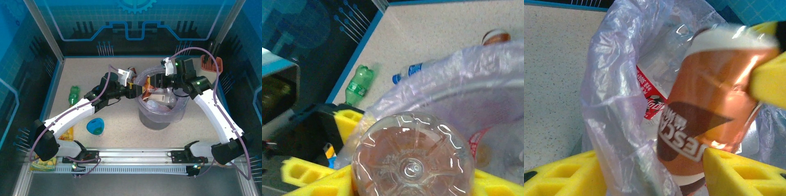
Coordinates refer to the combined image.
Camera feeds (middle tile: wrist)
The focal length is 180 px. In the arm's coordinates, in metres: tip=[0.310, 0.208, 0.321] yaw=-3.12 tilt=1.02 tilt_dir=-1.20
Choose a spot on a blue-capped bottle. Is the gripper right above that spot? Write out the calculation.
Blue-capped bottle: pixel (409, 71)
Where the gripper would land: (411, 177)
Error right in the image ≈ -0.141 m
Error up in the image ≈ 0.302 m
Image right, in the arm's axes = (cos(yaw), sin(yaw)) = (cos(-3.12), sin(-3.12)) = (-1.000, -0.022)
Image up, in the arm's axes = (-sin(yaw), cos(yaw)) = (0.022, -1.000)
Move = error right * image right + error up * image up = -0.141 * (-1.000, -0.022) + 0.302 * (0.022, -1.000) = (0.148, -0.299) m
Target = tip + move = (0.310, 0.208) + (0.148, -0.299) = (0.458, -0.091) m
Length of the move = sqrt(0.148^2 + (-0.299)^2) = 0.334 m
Lined up (within 0.02 m)? 0.334 >= 0.02, so no
